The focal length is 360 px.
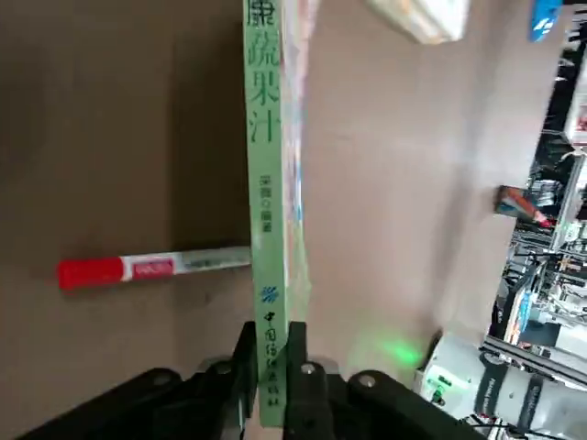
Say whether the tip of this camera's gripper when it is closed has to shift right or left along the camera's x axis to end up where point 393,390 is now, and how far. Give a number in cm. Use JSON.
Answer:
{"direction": "right", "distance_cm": 3.6}

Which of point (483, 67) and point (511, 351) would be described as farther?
point (511, 351)

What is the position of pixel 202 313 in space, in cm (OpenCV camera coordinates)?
(-7.2, 6.9, 27.6)

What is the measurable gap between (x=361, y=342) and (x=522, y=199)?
695 mm

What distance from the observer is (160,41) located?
8.08 inches

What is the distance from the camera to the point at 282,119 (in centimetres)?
12.0

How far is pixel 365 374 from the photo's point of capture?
0.348 feet

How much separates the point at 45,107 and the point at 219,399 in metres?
0.17

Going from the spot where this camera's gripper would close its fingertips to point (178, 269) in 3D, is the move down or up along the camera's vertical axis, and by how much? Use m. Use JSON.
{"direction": "up", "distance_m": 0.020}

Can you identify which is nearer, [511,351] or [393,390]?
[393,390]

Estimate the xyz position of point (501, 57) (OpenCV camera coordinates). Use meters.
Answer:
(0.414, -0.338, 0.708)

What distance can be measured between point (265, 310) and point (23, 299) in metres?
0.14

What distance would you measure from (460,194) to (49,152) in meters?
0.70

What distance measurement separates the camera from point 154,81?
20.8 centimetres

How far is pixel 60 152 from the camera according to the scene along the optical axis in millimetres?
181

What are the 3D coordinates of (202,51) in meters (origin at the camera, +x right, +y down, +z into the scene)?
(-0.059, -0.111, 0.226)

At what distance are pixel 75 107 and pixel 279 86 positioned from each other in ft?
0.42

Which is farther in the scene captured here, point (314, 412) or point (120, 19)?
point (120, 19)

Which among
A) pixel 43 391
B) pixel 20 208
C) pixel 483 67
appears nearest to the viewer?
pixel 20 208

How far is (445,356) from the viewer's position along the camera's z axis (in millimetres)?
769

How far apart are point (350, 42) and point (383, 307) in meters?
0.37

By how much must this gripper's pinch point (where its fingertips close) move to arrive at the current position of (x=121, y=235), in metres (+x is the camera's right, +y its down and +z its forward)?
(-0.097, -0.045, 0.058)

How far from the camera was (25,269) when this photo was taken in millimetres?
181

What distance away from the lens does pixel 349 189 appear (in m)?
0.40

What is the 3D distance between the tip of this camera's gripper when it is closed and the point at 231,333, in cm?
16.2

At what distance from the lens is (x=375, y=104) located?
1.292ft

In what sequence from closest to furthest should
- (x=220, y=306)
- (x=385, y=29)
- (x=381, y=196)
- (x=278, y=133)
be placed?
(x=278, y=133), (x=220, y=306), (x=385, y=29), (x=381, y=196)
